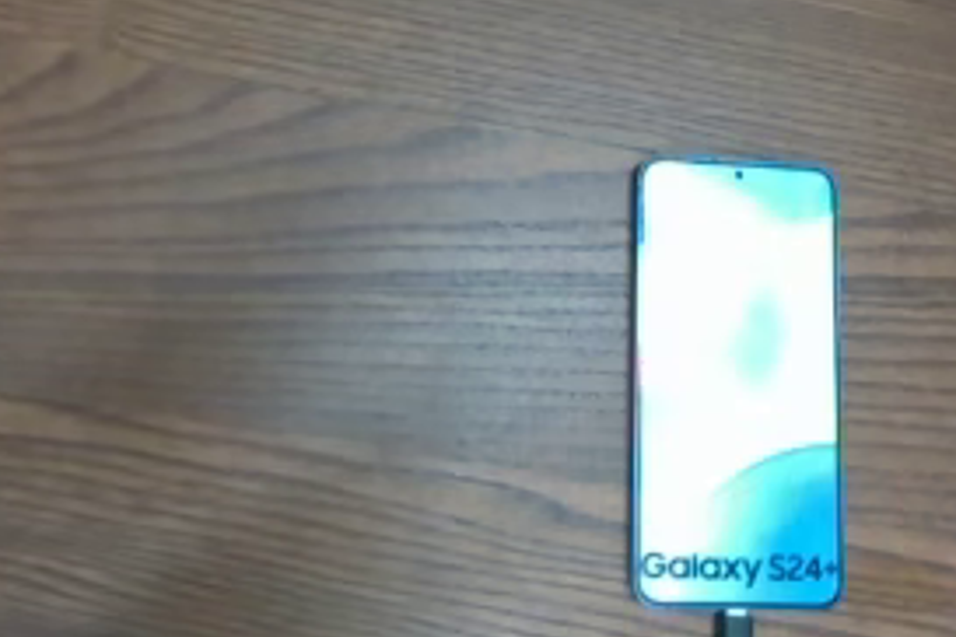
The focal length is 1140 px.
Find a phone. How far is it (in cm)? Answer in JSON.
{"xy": [740, 463], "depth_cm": 39.9}
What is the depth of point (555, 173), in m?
0.416
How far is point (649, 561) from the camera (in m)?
0.390
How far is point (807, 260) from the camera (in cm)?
41.3
